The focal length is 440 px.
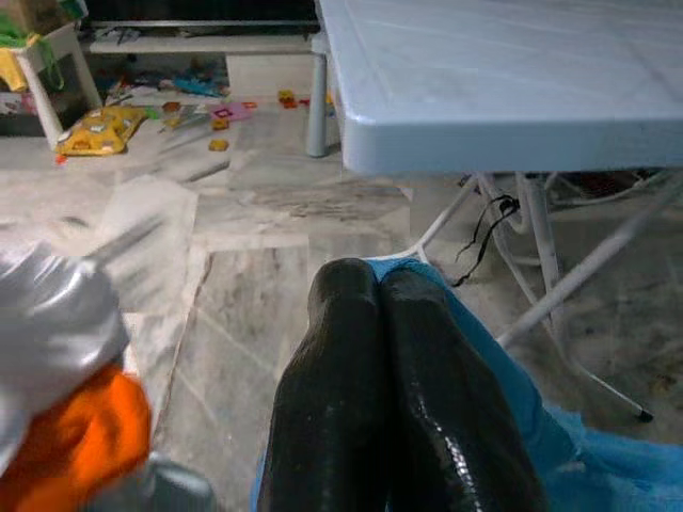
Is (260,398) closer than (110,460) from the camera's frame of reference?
No

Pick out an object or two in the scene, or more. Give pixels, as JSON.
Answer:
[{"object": "blue cloth", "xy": [534, 416]}]

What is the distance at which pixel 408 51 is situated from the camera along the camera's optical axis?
0.45m

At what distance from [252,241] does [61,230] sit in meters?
0.61

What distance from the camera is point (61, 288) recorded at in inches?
11.65

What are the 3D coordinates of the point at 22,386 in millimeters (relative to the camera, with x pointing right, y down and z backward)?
(-183, 75, -249)

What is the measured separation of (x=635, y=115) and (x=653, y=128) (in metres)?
0.02

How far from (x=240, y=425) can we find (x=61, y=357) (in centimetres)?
67.8

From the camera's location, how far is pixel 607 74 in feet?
1.30

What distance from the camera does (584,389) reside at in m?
0.97

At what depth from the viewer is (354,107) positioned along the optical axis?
331 millimetres

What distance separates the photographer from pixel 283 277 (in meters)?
1.24

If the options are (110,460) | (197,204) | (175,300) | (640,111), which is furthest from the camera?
(197,204)

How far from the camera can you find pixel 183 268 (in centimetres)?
126.7

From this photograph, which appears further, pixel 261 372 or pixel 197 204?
pixel 197 204

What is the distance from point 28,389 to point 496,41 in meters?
0.53

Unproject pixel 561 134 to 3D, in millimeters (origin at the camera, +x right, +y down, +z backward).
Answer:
(159, -89, -323)

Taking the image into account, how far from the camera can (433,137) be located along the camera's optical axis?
318mm
